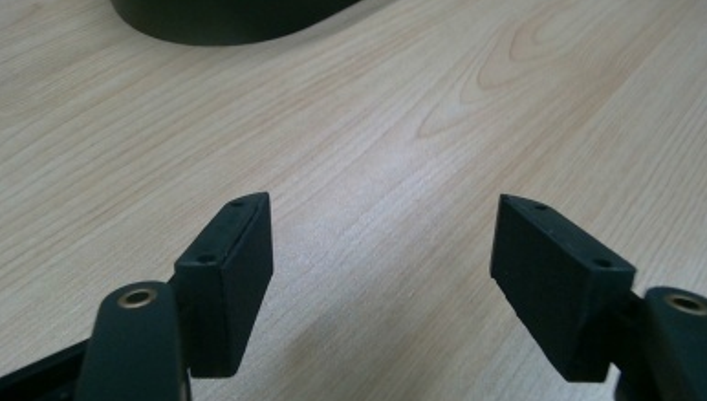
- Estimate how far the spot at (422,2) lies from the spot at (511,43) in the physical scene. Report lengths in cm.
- 5.8 cm
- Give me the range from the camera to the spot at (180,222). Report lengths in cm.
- 14.2 cm
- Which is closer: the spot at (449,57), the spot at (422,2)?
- the spot at (449,57)
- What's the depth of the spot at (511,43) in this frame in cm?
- 21.0 cm
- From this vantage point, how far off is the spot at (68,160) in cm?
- 15.8 cm
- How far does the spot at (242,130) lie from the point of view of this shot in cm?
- 16.9 cm
